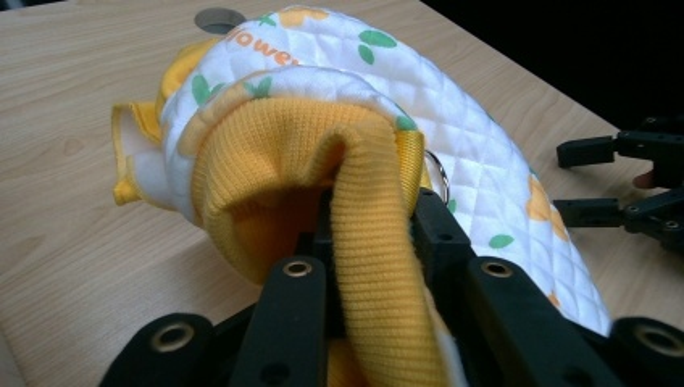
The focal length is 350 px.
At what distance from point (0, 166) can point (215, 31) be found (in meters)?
0.21

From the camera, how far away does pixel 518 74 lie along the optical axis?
0.39 metres

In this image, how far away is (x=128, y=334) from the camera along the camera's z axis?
0.17 m

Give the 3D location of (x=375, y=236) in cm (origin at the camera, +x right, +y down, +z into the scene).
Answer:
(0.6, 0.8, 6.3)

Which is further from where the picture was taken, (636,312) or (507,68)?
(507,68)

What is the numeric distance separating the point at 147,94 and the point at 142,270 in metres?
0.15

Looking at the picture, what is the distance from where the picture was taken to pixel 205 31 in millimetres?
336

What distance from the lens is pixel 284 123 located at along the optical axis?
0.08 metres

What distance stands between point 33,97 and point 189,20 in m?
0.15

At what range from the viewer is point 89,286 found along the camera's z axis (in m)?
0.18

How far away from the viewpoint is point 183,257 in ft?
0.67

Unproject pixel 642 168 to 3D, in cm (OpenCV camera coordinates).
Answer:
(28.6, -2.4, 33.0)

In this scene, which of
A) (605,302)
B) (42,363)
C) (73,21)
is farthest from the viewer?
(73,21)

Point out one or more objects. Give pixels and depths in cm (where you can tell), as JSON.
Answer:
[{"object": "yellow ribbed cuff", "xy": [379, 291], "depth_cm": 6.0}, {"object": "white quilted garment", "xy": [476, 152]}]

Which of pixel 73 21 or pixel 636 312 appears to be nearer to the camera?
pixel 636 312

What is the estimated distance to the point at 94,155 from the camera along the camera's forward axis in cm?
23.2

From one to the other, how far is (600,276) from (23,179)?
1.277ft

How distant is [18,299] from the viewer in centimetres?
17.6
